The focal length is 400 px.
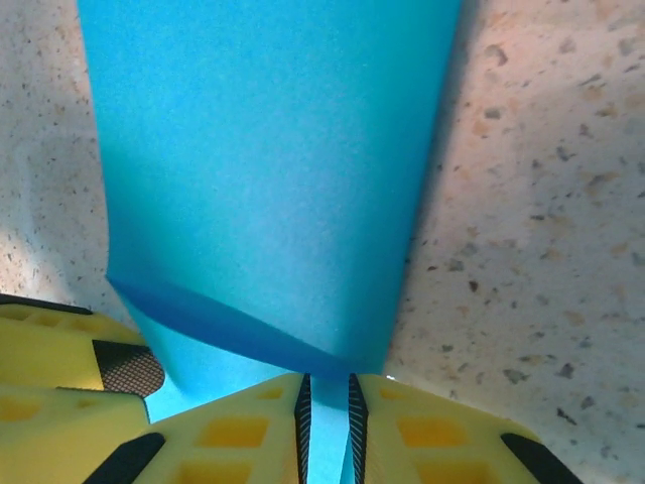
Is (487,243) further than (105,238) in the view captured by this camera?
No

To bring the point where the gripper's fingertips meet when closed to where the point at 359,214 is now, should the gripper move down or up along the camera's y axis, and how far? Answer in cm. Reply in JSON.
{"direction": "up", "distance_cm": 4.2}

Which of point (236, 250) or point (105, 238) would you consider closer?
point (236, 250)

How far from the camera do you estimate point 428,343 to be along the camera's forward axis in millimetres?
93

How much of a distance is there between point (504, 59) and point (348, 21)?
0.032 metres

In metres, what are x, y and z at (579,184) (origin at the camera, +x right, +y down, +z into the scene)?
(0.047, -0.011, 0.071)

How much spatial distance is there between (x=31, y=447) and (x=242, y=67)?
0.317 feet

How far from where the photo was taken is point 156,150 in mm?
125

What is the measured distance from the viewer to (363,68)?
8.4 cm

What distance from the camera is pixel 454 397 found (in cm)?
9.3

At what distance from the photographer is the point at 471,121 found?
0.258 feet

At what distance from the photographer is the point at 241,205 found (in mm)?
111

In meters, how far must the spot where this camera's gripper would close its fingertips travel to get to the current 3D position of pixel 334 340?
0.015

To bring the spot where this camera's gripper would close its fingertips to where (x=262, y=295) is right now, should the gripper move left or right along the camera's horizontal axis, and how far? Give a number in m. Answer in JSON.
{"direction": "left", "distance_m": 0.019}

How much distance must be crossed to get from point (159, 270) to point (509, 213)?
113 millimetres

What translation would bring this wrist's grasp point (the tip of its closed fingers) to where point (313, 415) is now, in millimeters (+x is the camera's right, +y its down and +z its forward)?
(-4, 13, 18)

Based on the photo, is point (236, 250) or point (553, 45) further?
point (236, 250)

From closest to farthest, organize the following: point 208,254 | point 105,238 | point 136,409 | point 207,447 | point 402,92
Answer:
point 207,447 → point 402,92 → point 136,409 → point 208,254 → point 105,238

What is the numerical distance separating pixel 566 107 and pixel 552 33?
13 millimetres

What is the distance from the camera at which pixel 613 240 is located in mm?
70

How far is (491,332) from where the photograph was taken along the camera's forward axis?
0.085 m

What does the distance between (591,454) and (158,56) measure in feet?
0.474

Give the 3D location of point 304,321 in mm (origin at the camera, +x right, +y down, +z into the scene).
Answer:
(-5, 20, 107)

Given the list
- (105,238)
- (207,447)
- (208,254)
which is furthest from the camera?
(105,238)

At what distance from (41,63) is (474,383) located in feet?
0.620

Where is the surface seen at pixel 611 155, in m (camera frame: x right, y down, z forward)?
(0.050, -0.016, 0.068)

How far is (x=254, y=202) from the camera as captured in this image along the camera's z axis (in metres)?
0.108
